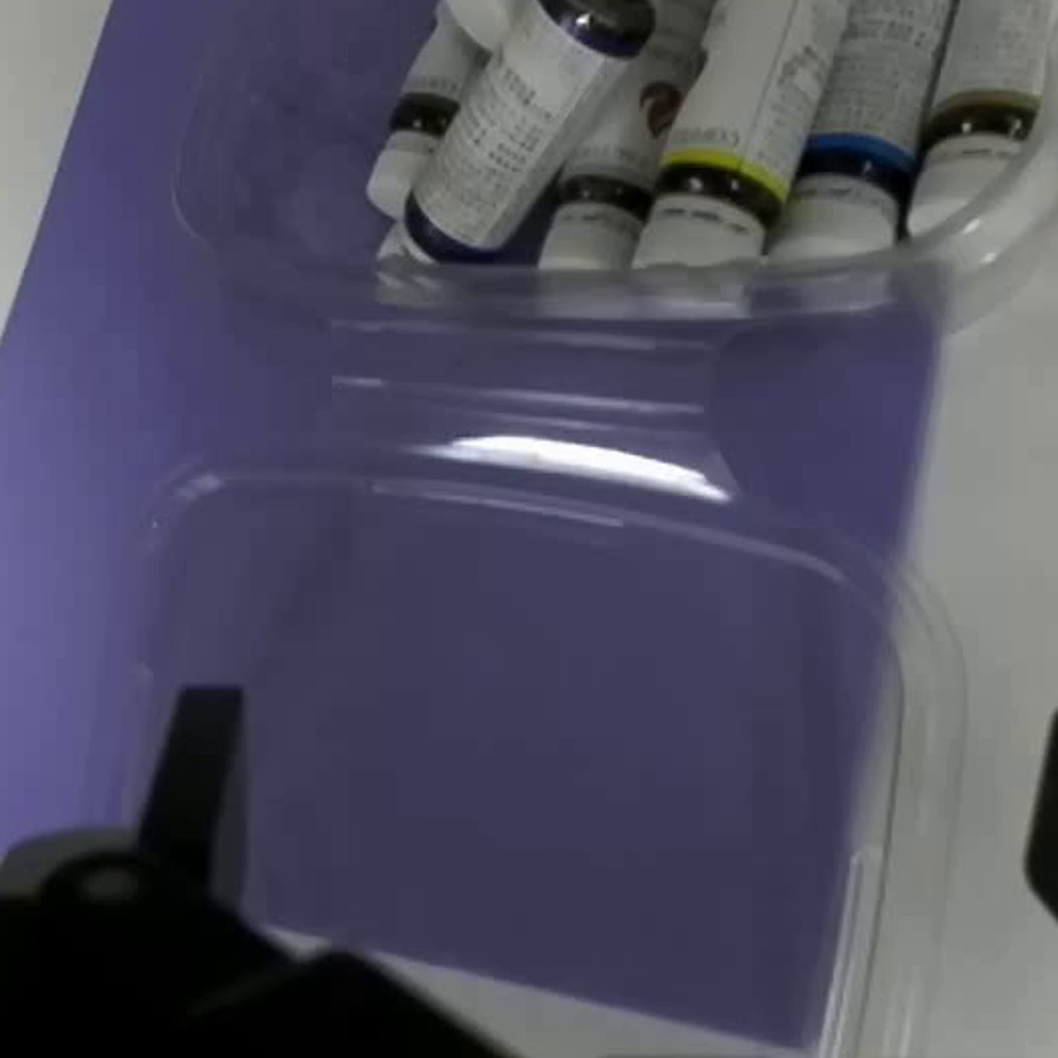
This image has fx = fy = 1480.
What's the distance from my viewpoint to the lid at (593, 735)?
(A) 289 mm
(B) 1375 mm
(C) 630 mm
A
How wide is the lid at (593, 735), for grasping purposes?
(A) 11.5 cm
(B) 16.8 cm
A
